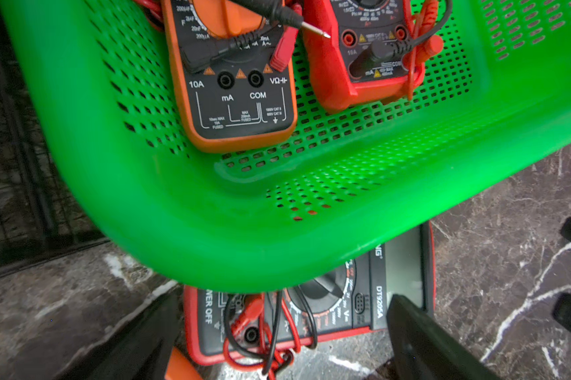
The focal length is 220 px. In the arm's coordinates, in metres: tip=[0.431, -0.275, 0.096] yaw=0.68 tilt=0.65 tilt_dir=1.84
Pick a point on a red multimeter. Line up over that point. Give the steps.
Red multimeter: at (377, 308)
Going straight down, the gripper lands at: (252, 264)
Gap right in the image ≈ 0.084 m
Gap up in the image ≈ -0.027 m
Image right, in the arm's axes = (cos(yaw), sin(yaw)) = (cos(0.68), sin(0.68)) = (0.778, 0.629)
Image up, in the arm's axes = (-sin(yaw), cos(yaw)) = (-0.629, 0.778)
Move = gap right * image right + gap up * image up = 0.084 * (0.778, 0.629) + (-0.027) * (-0.629, 0.778) = (0.082, 0.032) m
New position = tip + move = (0.431, -0.275) + (0.082, 0.032) = (0.513, -0.243) m
Distance to move = sqrt(0.082^2 + 0.032^2) = 0.088 m
Lined up before the move (within 0.02 m)? 0.088 >= 0.02, so no
